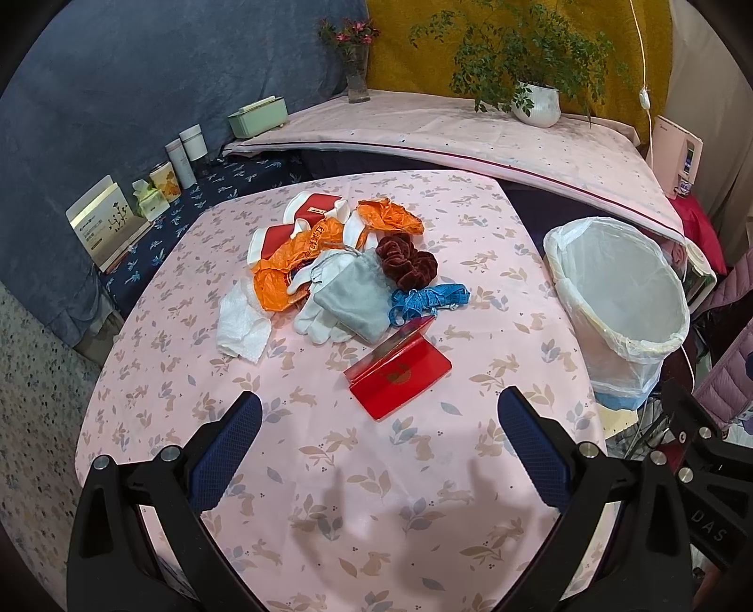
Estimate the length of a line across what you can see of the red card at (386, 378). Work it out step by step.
Actual size ≈ 8.8 cm
Edges: (358, 400), (431, 344)
Size in pixels = sqrt((431 - 358)^2 + (400 - 344)^2) = 92 px
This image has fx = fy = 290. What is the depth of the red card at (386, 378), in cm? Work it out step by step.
Depth = focal length * actual size / size in pixels = 290 * 8.8 / 92 = 27.7 cm
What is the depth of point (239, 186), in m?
0.710
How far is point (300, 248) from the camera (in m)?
0.358
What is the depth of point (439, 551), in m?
0.157
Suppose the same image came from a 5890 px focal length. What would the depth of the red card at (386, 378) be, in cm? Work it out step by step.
Depth = focal length * actual size / size in pixels = 5890 * 8.8 / 92 = 563.4 cm
